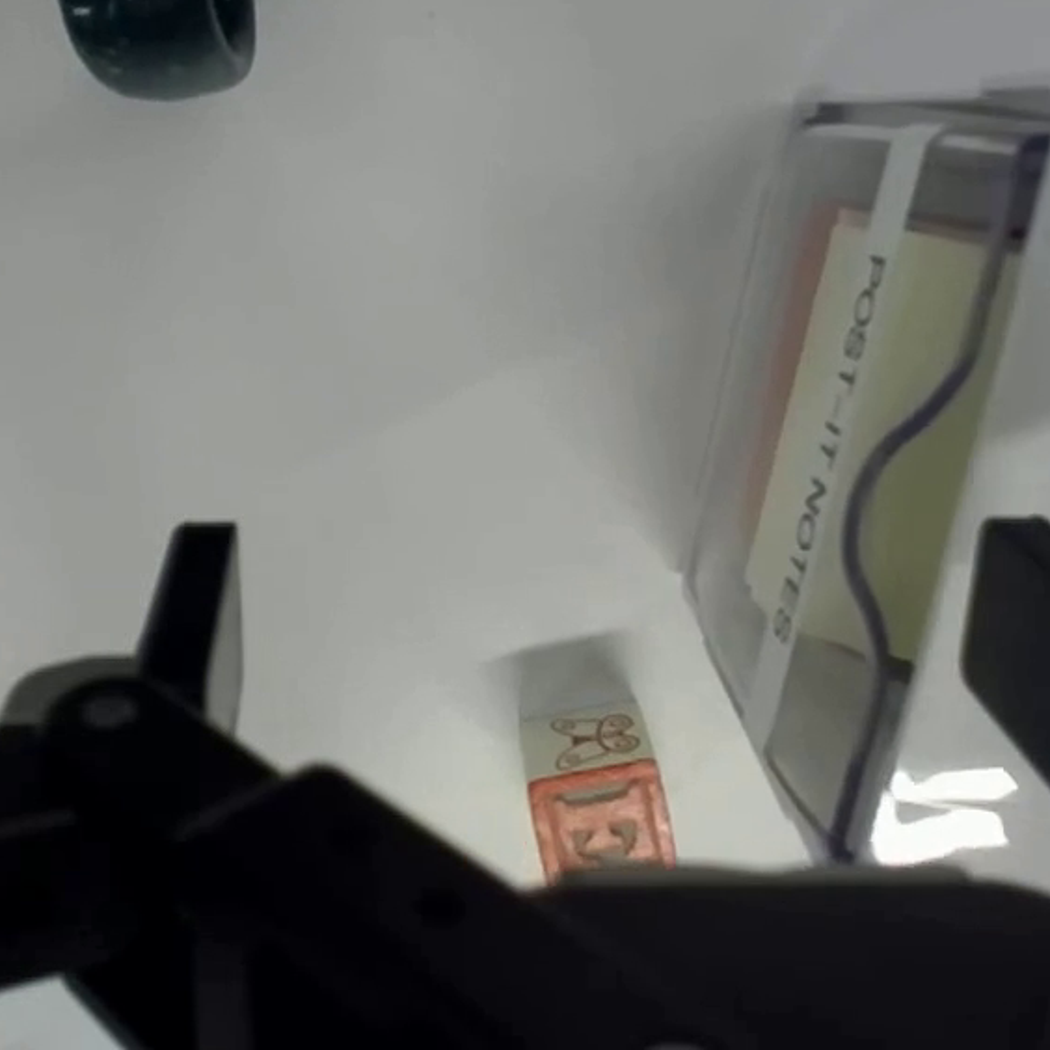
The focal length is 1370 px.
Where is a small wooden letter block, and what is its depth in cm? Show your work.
Location: (600, 808)
Endpoints: (530, 804), (659, 781)
Apparent size = sqrt((659 - 530)^2 + (804 - 781)^2) = 131 px
Real size: about 2.9 cm
Distance = focal length * real size / apparent size = 1370 * 2.9 / 131 = 30.3 cm
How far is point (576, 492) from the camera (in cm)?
32.2
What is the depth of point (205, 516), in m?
0.328
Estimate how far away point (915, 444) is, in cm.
18.4
